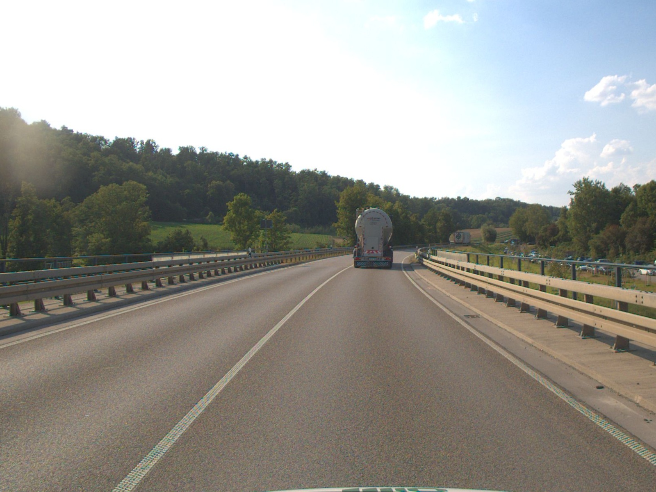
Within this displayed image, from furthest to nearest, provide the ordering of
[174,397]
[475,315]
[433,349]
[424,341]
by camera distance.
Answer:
[475,315] → [424,341] → [433,349] → [174,397]

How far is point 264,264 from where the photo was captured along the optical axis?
1651 inches

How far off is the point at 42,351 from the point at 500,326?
26.4 ft

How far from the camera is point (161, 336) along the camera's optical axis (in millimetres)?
11083

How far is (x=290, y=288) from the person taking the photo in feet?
77.3

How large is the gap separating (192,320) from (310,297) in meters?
6.46

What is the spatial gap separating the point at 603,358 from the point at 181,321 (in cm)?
815

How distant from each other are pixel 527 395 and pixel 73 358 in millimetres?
5852

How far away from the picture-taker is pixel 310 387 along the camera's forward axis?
7169 millimetres

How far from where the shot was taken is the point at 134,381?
24.5ft

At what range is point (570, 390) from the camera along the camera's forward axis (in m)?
7.17

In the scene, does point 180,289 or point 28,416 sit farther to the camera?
point 180,289

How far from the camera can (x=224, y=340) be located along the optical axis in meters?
10.7

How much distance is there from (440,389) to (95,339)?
6009 mm

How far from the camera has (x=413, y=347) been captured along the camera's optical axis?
33.2 ft

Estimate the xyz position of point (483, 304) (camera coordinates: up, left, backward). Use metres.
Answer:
(-1.39, -3.91, -16.49)

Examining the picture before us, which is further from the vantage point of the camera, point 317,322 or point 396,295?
point 396,295

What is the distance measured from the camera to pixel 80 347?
9.94 m

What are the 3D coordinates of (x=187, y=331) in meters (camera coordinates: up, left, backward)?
(-1.43, 2.47, -11.83)

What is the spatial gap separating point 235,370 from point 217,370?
215 mm

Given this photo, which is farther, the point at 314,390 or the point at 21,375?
the point at 21,375

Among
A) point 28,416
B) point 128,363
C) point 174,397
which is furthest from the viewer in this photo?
point 128,363

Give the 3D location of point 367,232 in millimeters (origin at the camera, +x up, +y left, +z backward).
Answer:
(816, -2576, -42804)
